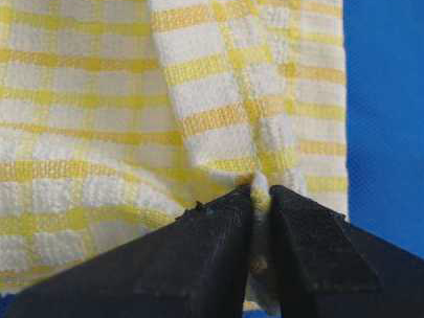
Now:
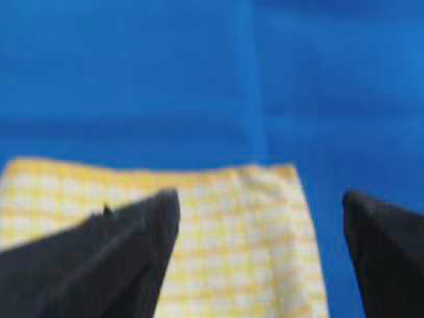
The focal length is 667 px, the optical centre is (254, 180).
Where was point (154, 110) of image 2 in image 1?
out of view
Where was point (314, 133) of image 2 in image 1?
out of view
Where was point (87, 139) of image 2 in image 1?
out of view
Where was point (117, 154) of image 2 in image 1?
out of view
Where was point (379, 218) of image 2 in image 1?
on the gripper
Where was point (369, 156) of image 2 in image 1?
out of view
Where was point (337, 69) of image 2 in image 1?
out of view
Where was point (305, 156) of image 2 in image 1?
out of view
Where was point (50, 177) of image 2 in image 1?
out of view
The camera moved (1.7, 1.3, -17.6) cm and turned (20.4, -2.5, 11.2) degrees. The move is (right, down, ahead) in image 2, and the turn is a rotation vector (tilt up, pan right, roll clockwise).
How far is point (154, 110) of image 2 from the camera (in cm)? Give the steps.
Match in image 1: out of view, so can't triangulate
Depth ~ 45.4 cm
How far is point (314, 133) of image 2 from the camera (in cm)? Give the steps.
Match in image 1: out of view, so can't triangulate
Depth ~ 45.4 cm
